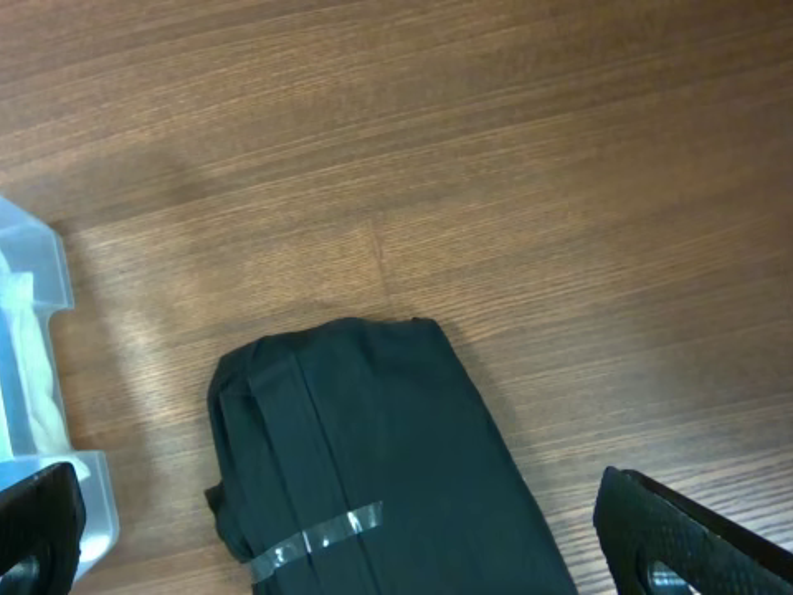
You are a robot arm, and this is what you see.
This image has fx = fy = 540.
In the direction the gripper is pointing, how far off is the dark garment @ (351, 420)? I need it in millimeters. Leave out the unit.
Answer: 183
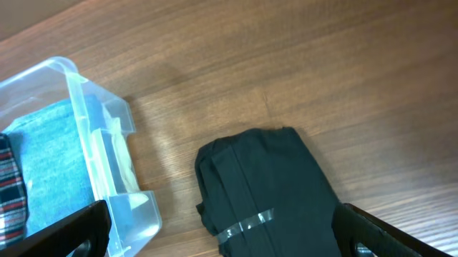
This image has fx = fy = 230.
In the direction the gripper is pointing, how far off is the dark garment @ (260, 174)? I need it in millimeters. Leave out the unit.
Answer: 185
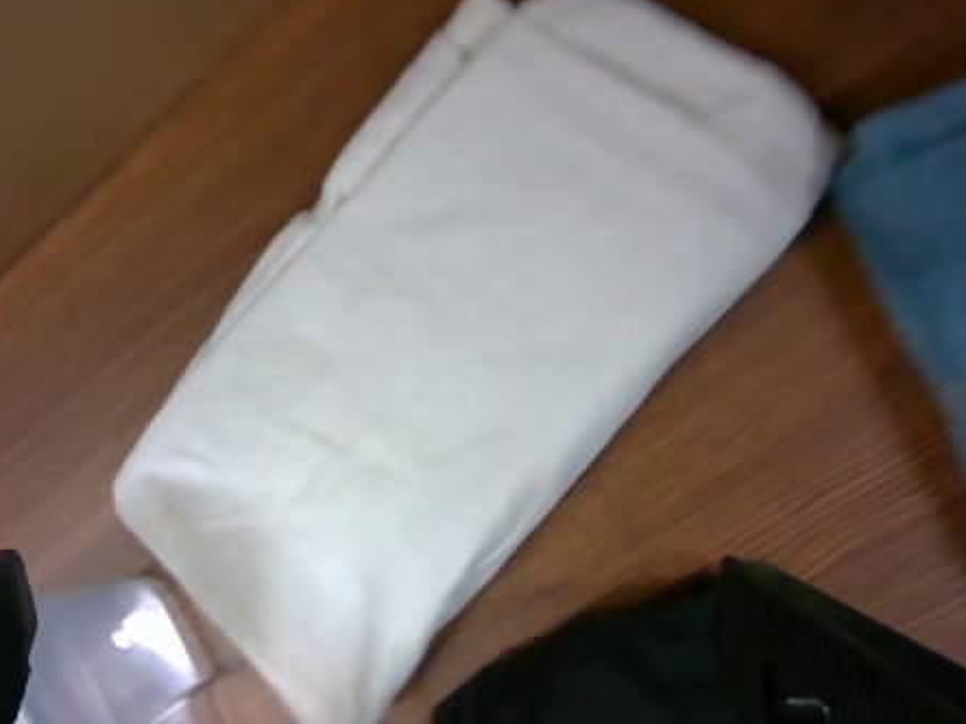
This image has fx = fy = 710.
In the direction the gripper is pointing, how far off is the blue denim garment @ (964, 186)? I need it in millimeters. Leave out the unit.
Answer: 182
